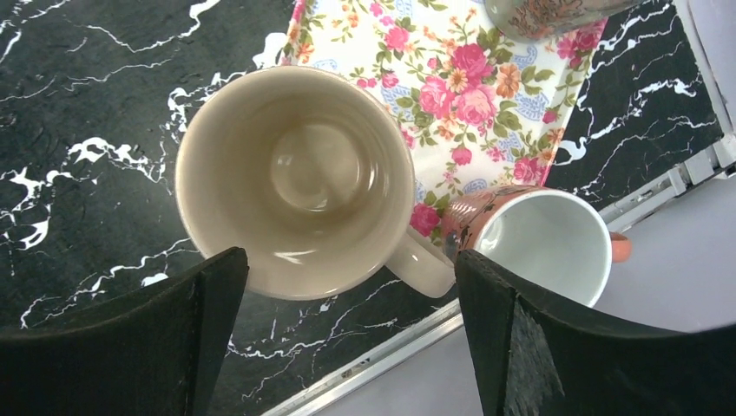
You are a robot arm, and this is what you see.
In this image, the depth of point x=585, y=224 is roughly 21.0 cm.
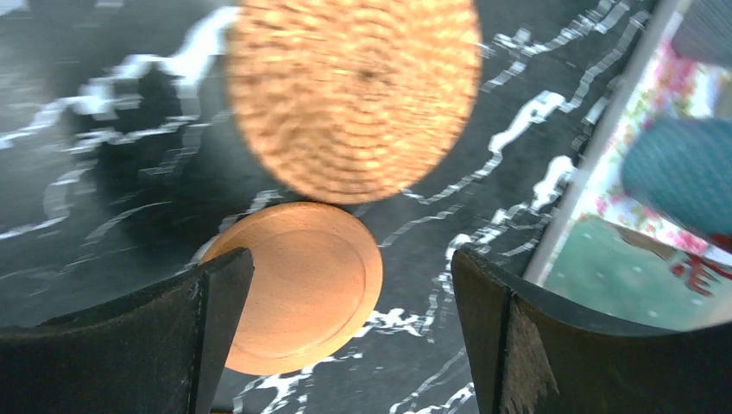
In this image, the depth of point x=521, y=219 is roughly 23.2 cm.
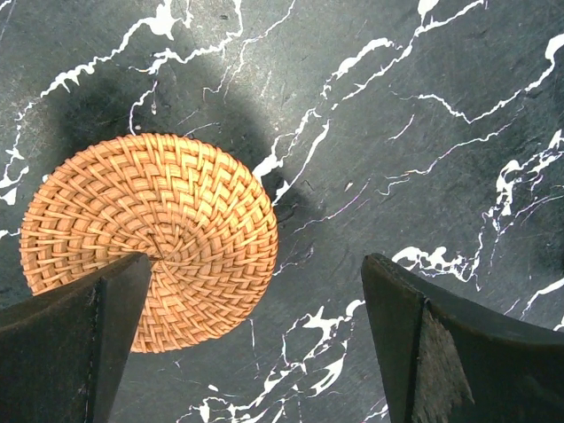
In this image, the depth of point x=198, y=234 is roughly 13.2 cm.
